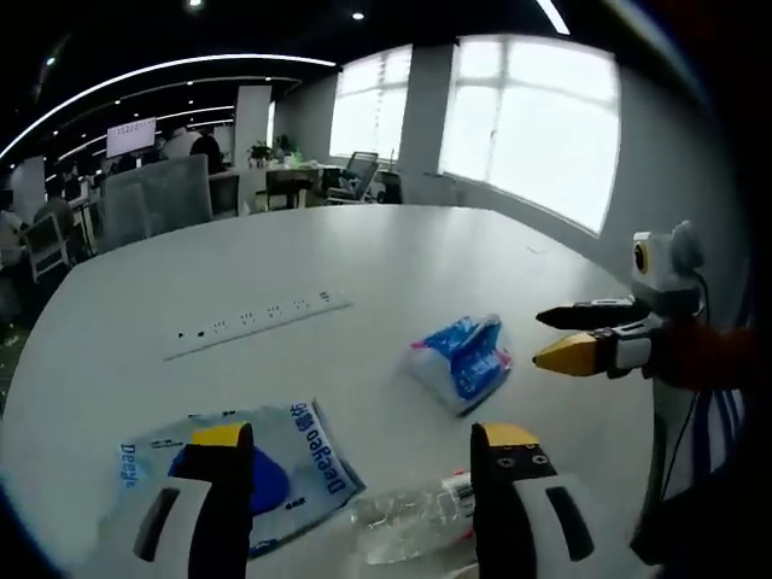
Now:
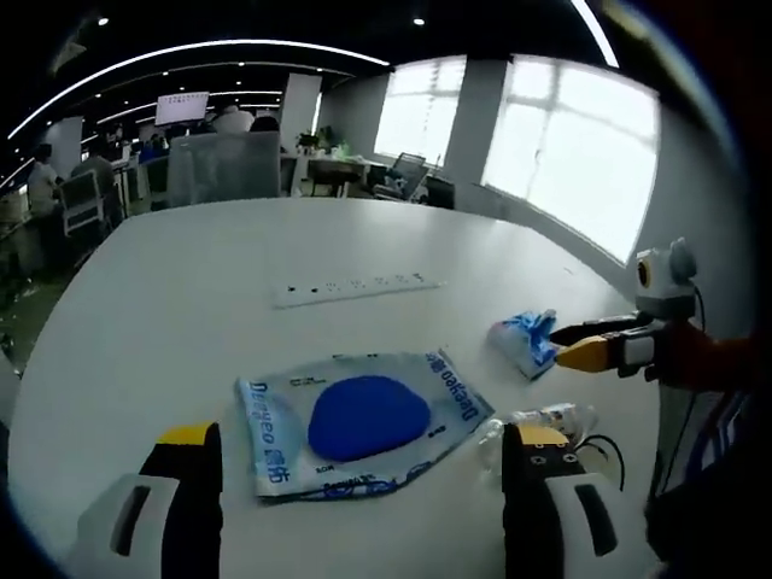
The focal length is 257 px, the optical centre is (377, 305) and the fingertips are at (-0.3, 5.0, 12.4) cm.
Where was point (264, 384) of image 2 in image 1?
[133, 446]
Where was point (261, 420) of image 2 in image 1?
[127, 480]
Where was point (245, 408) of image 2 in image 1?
[123, 467]
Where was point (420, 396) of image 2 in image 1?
[276, 461]
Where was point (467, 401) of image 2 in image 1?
[332, 470]
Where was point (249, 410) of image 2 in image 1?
[120, 471]
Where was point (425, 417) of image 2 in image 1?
[282, 487]
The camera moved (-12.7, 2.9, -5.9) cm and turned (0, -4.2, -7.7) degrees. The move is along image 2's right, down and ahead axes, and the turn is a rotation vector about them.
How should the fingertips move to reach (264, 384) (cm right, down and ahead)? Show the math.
In image 1: (133, 446)
Lens distortion: too large to triangulate
Depth ~ 21.9 cm
Right of the camera ~ -10.7 cm
Down from the camera ~ 7.5 cm
From the fingertips = (right, down, depth) - fingertips = (-10.7, 7.5, 21.9) - (-0.3, 5.0, 12.4) = (-10.4, 2.5, 9.5) cm
Is that point where the fingertips would close? no
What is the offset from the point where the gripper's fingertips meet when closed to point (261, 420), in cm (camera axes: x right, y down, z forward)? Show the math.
In image 1: (127, 480)
Lens distortion: too large to triangulate
Depth ~ 18.5 cm
Right of the camera ~ -9.8 cm
Down from the camera ~ 9.7 cm
From the fingertips = (right, down, depth) - fingertips = (-9.8, 9.7, 18.5) - (-0.3, 5.0, 12.4) = (-9.5, 4.7, 6.1) cm
Is that point where the fingertips would close? no
